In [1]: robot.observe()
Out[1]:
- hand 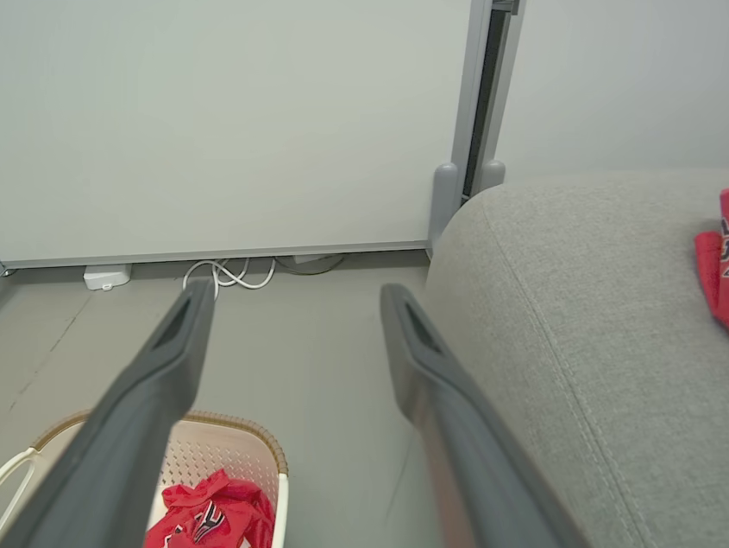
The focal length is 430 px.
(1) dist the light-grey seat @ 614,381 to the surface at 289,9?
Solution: roughly 602 millimetres
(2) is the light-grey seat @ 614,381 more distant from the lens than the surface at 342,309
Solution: no
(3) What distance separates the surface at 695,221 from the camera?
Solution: roughly 375 millimetres
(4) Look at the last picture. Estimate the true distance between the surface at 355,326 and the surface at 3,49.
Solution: roughly 740 millimetres
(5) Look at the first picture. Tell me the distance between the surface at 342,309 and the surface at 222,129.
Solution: roughly 395 millimetres
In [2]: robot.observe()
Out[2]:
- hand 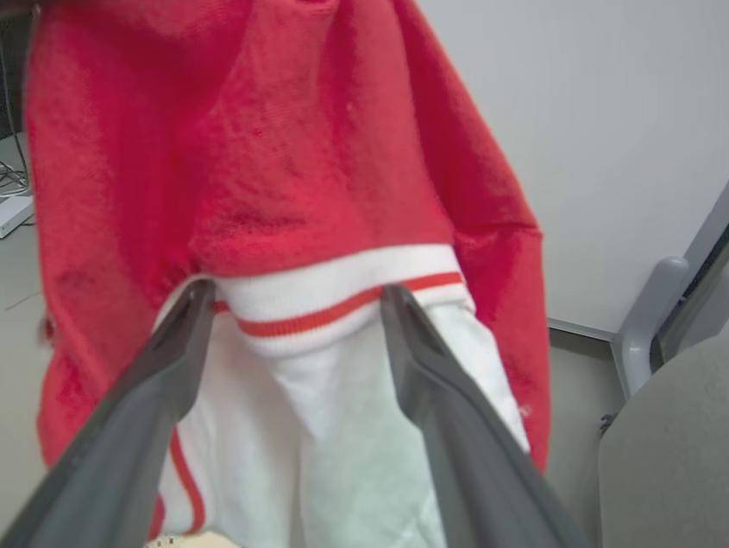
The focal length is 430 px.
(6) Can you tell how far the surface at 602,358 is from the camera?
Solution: roughly 826 millimetres
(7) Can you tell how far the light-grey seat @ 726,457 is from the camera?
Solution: roughly 336 millimetres
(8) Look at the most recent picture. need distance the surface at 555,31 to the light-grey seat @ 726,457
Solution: roughly 478 millimetres
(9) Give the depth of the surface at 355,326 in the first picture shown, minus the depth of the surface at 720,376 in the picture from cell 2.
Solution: 395 millimetres
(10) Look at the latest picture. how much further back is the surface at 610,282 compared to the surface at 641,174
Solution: roughly 104 millimetres
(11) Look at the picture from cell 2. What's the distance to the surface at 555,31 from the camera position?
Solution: roughly 538 millimetres
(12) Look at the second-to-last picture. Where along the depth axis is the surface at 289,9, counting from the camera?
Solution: roughly 587 millimetres
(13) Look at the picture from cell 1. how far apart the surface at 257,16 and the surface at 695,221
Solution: roughly 578 millimetres
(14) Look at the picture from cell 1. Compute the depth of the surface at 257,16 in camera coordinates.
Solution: roughly 587 millimetres
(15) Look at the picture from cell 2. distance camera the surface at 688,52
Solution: roughly 519 millimetres
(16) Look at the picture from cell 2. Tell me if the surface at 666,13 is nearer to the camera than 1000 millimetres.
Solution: yes
